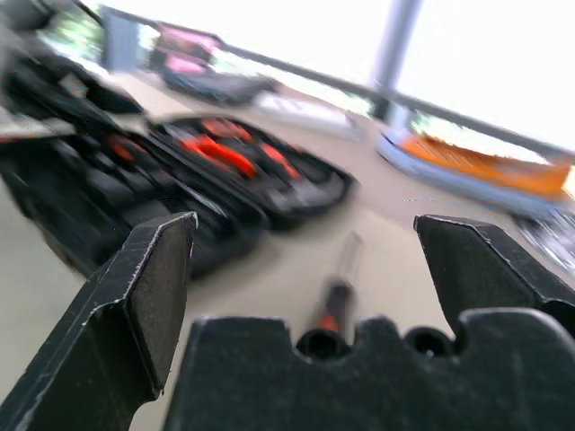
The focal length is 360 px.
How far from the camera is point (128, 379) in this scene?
0.064m

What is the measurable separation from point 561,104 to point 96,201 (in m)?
0.845

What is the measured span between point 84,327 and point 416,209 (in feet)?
1.383

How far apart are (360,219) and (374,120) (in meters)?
0.454

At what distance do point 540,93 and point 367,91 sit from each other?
37.6 cm

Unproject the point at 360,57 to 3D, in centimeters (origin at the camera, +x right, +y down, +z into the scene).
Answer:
(19.5, -39.9, 90.4)

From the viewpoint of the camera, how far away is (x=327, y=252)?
0.315 m

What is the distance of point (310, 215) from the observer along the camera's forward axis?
32.3cm

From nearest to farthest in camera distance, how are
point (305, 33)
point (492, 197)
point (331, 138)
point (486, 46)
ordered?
point (492, 197), point (331, 138), point (486, 46), point (305, 33)

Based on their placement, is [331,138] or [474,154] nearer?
[474,154]

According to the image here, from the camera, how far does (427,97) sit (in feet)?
2.820

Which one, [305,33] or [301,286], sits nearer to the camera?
[301,286]

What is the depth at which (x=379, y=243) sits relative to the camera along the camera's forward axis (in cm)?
34.4

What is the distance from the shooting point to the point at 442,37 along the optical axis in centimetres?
80.4

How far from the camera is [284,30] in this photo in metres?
1.003

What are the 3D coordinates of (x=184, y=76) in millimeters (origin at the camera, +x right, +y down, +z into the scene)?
(-190, -262, 675)

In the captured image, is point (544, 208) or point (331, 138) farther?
point (331, 138)

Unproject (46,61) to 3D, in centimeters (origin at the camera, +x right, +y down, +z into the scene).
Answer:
(-20.9, -13.4, 30.8)

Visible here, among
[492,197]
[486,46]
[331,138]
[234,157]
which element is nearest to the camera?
[234,157]

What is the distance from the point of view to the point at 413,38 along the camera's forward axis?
2.757 feet

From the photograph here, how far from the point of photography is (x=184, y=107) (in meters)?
0.607

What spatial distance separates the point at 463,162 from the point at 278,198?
314 mm

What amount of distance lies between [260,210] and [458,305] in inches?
9.15
